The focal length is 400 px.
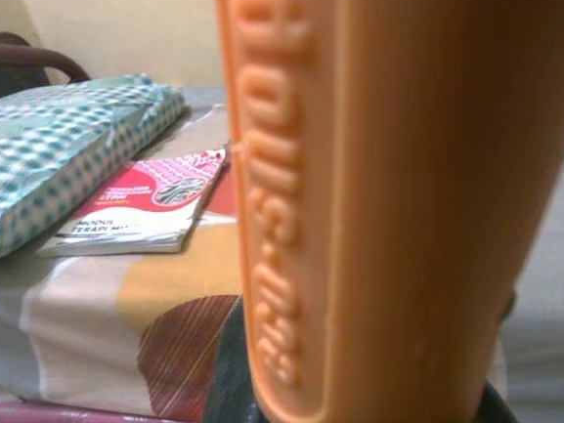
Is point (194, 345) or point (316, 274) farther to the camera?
point (194, 345)

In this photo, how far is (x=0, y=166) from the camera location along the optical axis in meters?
0.541

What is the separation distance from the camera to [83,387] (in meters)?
0.558

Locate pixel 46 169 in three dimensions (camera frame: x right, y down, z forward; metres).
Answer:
(-0.329, -0.059, 0.566)

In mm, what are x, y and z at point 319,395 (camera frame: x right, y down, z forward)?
(6, 29, 61)

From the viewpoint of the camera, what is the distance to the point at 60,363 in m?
0.548

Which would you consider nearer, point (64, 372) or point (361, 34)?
point (361, 34)

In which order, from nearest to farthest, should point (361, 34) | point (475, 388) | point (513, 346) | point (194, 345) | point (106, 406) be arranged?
point (361, 34), point (475, 388), point (513, 346), point (194, 345), point (106, 406)

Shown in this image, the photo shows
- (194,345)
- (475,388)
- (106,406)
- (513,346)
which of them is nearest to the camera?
(475,388)

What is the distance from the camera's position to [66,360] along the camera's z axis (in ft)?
1.777

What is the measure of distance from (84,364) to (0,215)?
0.728ft

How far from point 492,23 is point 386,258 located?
0.027m

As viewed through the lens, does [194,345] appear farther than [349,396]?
Yes

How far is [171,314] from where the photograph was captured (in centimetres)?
45.9

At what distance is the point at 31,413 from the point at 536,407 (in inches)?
26.10

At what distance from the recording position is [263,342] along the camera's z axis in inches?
2.63

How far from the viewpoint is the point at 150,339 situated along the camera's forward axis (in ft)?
1.588

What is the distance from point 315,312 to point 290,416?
0.89 inches

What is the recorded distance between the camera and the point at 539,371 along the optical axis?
1.266 ft

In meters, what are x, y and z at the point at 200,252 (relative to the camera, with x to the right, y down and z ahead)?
(-0.100, 0.051, 0.495)

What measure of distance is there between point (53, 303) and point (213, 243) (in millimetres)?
209

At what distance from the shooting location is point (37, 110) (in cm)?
69.7

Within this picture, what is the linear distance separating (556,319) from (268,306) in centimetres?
40.6
